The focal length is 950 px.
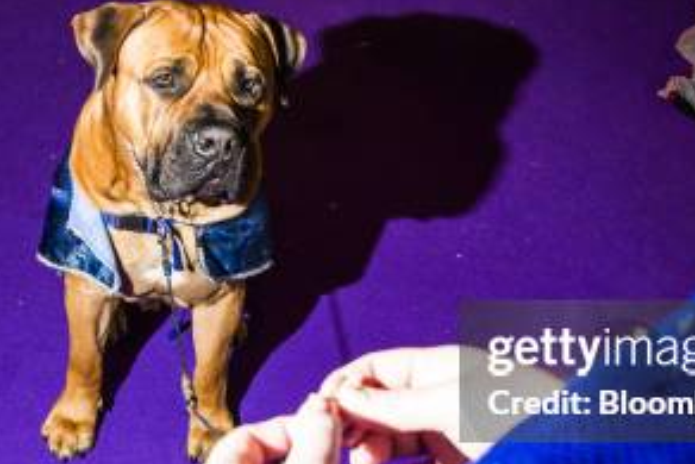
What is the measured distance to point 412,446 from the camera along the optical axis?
1.33 m

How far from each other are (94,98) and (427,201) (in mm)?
1625

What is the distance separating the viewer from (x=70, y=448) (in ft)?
7.81

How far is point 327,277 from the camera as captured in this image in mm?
3037

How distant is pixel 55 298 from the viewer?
2770mm

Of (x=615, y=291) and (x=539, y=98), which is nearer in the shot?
(x=615, y=291)

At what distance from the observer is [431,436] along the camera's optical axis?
4.25ft

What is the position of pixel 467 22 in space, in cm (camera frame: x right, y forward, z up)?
(57, 452, 100)

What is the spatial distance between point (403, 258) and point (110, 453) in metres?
1.19

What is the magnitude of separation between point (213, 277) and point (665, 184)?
226 centimetres

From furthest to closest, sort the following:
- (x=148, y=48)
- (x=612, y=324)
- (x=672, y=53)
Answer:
(x=672, y=53)
(x=612, y=324)
(x=148, y=48)

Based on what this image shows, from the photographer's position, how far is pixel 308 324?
287 cm

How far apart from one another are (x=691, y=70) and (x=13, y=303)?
325 centimetres

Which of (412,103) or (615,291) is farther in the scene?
(412,103)

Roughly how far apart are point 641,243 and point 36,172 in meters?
2.13

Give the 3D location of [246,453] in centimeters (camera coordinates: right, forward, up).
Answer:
(-11, 106, -25)

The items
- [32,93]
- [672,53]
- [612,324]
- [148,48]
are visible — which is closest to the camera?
[148,48]

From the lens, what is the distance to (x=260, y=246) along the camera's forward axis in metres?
2.13

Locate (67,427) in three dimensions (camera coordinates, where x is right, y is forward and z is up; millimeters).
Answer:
(-706, 2391, -492)

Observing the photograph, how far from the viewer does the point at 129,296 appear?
216 centimetres

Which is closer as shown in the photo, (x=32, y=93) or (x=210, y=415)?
(x=210, y=415)

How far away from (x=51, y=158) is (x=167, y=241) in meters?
1.41

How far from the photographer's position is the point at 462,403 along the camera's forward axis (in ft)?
4.00
